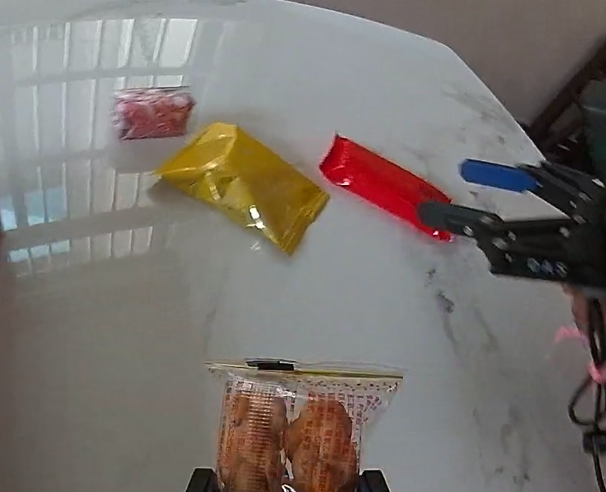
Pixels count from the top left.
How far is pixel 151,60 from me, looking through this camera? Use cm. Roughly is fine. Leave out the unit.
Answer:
39
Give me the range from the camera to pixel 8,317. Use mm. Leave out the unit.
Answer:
203
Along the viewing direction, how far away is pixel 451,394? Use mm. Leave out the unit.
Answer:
273
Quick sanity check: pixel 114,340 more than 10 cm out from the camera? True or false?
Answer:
True.
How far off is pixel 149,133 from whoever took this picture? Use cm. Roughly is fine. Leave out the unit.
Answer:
31
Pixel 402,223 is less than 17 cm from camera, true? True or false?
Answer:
False.
